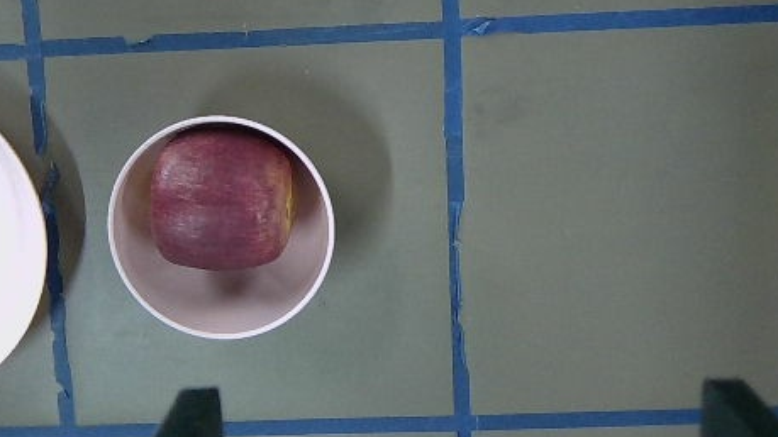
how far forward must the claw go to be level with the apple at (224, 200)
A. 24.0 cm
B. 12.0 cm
A. 24.0 cm
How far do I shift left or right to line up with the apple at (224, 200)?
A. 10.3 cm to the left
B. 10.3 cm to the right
A. 10.3 cm to the left
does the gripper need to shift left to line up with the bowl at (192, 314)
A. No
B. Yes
B. Yes
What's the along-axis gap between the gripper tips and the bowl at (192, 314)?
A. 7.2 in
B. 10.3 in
B. 10.3 in
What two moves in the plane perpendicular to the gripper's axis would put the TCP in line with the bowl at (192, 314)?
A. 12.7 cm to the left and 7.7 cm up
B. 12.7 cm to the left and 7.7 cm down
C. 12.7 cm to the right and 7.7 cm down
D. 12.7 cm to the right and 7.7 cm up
B. 12.7 cm to the left and 7.7 cm down
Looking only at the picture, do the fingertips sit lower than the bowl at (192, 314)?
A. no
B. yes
B. yes
